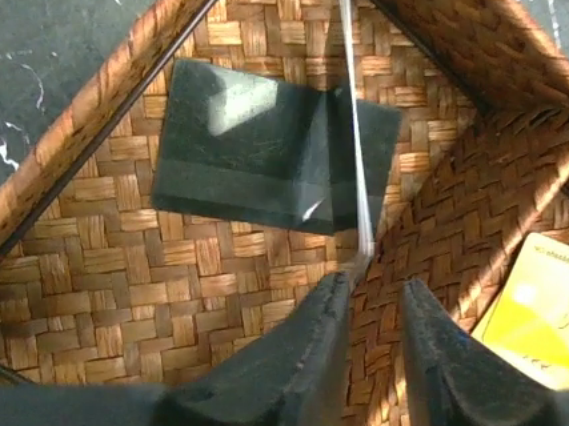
Estimate depth: point <247, 139>. Reply in plain English.

Close to 21.5 centimeters.

How far off is point <265, 41> from whoever took this picture? Reply in plain English.

Close to 21.1 centimeters.

How far away does point <336, 225> sit from the point where this was shot? Reply in plain English.

About 22.7 centimeters from the camera.

Can you tell if point <384, 325> is more than 40 centimeters away from the camera? Answer yes or no.

no

Taking point <381, 325> as the reference, how far behind it is point <372, 44> in depth? Reply in plain English.

Something like 3.5 centimeters.

